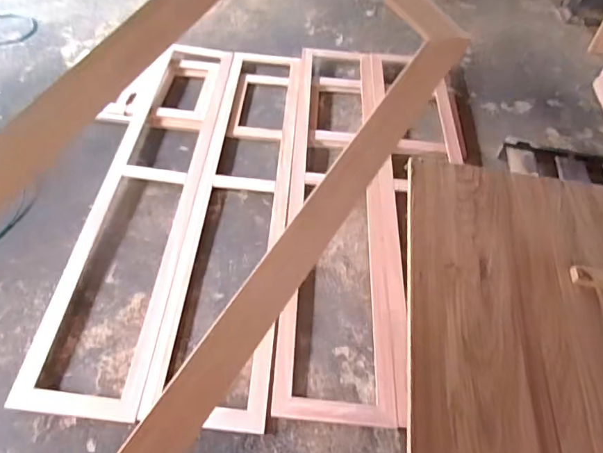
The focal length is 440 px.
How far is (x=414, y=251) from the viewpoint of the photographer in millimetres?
704

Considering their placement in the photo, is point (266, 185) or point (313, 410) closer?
point (313, 410)

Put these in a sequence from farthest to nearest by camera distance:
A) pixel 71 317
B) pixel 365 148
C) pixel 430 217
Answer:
pixel 71 317
pixel 430 217
pixel 365 148

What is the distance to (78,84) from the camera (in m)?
0.52

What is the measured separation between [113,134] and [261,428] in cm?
143.4

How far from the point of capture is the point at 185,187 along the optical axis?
1809mm

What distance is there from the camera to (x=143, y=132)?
6.453 ft

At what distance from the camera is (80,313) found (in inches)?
58.19

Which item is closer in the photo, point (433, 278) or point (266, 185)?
point (433, 278)

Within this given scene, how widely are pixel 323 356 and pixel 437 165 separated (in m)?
0.91

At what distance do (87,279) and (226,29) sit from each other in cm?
173.4

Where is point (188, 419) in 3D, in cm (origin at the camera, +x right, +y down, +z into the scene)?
(-12.9, 22.0, 49.7)

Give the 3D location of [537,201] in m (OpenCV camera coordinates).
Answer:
(0.409, -0.044, 0.785)

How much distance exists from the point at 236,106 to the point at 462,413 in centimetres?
184.7

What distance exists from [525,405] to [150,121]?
1887 millimetres

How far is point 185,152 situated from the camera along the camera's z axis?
6.520 ft

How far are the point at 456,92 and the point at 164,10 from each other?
2070 millimetres

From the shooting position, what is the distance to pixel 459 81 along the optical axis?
7.913ft

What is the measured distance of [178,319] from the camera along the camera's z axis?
1.51 m

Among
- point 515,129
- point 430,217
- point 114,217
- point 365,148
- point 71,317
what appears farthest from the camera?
point 515,129

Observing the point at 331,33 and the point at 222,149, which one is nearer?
the point at 222,149

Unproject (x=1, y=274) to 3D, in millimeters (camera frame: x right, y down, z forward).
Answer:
(-1075, 170, 1513)

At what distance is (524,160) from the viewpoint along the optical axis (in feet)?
6.40
